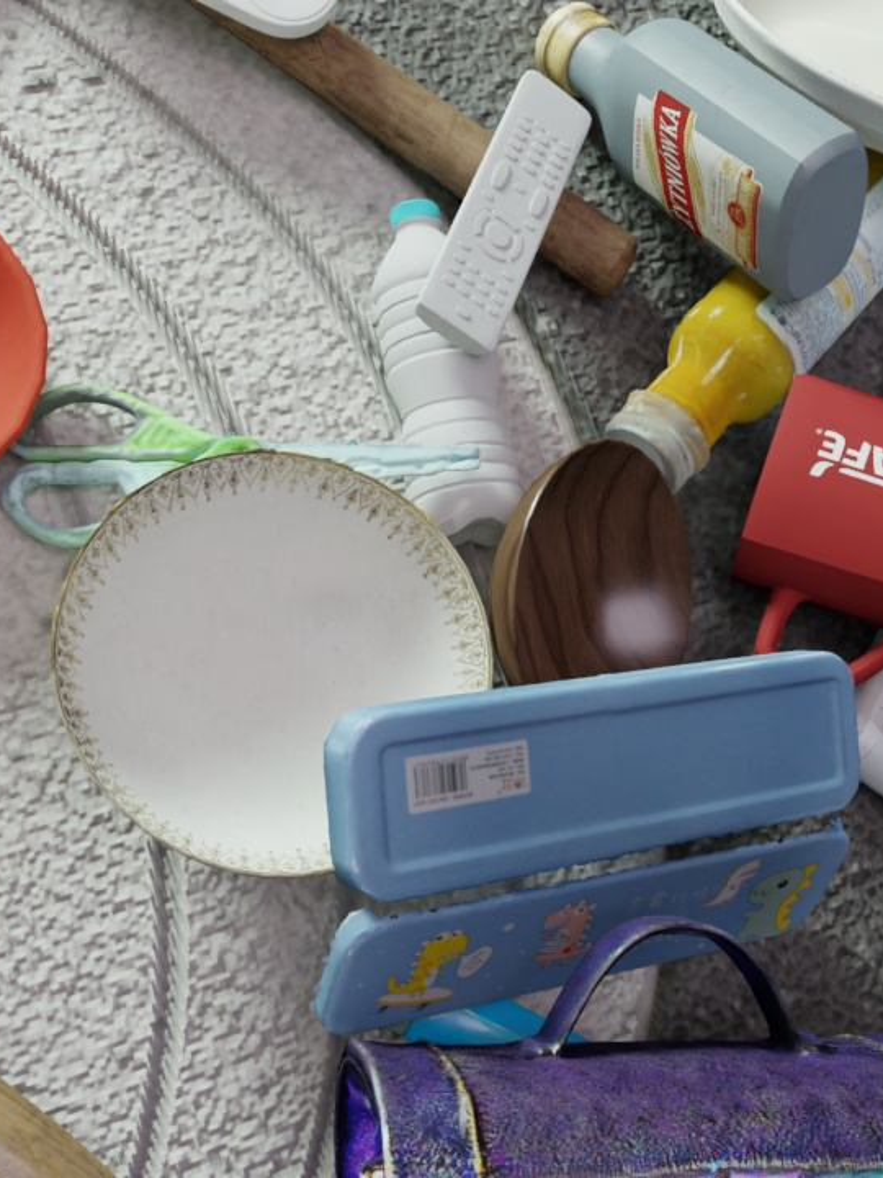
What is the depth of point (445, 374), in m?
0.56
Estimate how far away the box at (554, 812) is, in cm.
51.9
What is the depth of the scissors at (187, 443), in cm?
54.2
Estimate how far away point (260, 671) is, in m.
0.49
